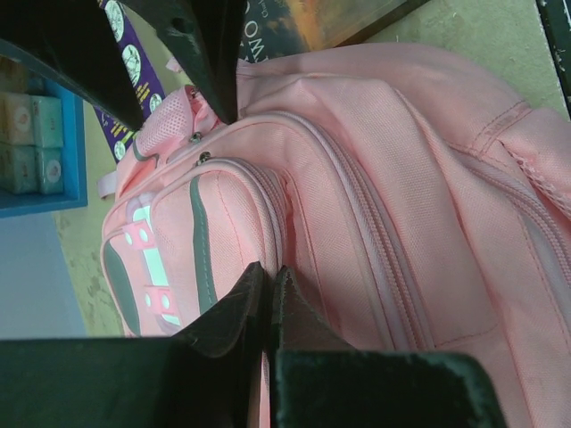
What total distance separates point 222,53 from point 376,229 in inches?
4.44

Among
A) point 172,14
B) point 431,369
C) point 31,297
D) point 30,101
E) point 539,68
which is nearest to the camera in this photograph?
point 431,369

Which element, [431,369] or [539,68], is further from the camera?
[539,68]

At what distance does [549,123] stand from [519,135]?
0.56 inches

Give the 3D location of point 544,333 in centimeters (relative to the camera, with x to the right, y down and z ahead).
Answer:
(10.3, 4.7, 14.0)

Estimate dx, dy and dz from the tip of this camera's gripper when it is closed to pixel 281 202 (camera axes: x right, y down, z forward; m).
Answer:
(0.004, -0.030, 0.001)

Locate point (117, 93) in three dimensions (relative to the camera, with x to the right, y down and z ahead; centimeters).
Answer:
(-10.2, -7.3, 20.3)

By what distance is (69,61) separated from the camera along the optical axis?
0.171 m

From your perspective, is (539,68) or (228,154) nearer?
(228,154)

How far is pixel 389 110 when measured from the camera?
0.153 meters

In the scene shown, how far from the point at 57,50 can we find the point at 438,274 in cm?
20.2

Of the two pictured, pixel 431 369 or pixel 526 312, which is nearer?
pixel 431 369

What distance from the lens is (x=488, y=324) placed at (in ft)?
0.473

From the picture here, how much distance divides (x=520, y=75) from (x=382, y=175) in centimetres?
14.0

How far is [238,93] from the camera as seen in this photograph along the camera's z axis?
0.685 ft

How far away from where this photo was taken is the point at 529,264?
0.141m

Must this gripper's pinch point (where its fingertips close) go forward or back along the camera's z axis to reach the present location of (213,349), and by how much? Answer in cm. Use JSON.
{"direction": "back", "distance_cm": 8.1}

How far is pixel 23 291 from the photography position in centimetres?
57.1

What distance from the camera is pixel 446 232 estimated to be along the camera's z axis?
0.145 metres

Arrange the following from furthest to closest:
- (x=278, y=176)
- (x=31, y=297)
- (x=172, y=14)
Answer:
1. (x=31, y=297)
2. (x=278, y=176)
3. (x=172, y=14)

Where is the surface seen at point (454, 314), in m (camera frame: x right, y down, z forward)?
(0.067, 0.040, 0.142)

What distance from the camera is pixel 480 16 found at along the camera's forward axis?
8.64 inches

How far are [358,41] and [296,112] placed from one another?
122mm

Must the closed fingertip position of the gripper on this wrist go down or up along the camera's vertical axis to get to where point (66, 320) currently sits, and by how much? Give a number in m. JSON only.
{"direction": "down", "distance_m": 0.159}

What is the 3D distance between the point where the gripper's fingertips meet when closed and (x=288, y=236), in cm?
1.7

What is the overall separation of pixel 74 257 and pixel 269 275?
569 mm

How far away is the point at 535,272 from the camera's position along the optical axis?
0.140 metres
